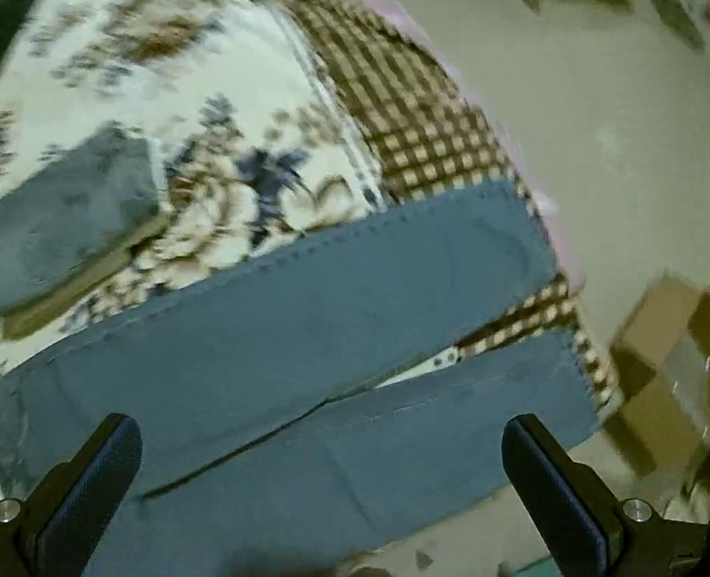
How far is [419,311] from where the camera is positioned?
1.309 ft

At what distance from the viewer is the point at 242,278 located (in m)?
0.419

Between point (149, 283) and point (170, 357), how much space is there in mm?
93

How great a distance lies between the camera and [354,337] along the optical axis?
39.6 cm

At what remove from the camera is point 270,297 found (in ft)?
1.343

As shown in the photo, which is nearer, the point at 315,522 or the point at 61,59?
the point at 315,522

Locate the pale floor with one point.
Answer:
(639,132)

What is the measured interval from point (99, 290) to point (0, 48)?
83.7cm

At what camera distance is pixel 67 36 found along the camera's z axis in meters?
0.609

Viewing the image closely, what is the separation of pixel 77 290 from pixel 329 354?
352 millimetres

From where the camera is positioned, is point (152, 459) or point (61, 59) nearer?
point (152, 459)

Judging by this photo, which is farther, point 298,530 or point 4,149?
point 4,149

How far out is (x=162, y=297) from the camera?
0.441m

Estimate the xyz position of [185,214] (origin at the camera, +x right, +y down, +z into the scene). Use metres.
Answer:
(-0.192, -0.085, 0.457)

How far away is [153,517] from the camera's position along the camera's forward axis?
0.412 m

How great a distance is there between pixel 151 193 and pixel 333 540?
17.55 inches

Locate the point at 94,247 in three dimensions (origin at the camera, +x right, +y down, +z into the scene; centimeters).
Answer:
(-32.7, -5.3, 46.7)

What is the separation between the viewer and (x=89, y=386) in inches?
17.86
